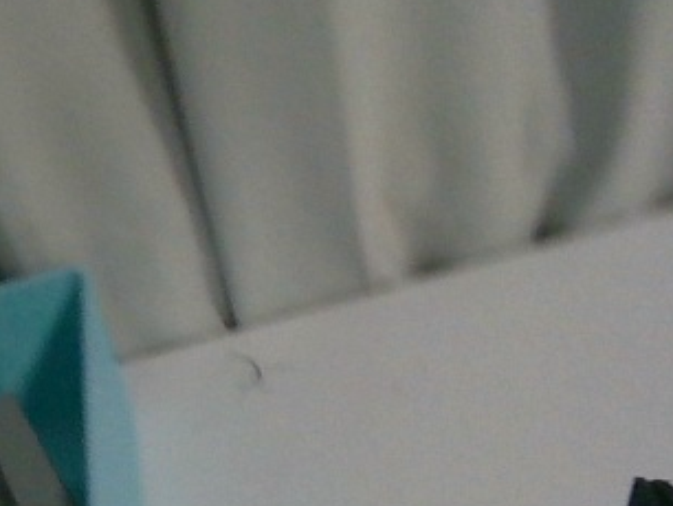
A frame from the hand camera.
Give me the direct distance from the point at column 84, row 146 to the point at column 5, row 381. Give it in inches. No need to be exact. 6 inches.
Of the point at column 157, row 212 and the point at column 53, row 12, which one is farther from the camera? The point at column 157, row 212.
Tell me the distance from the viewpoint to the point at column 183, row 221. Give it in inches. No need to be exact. 18 inches.
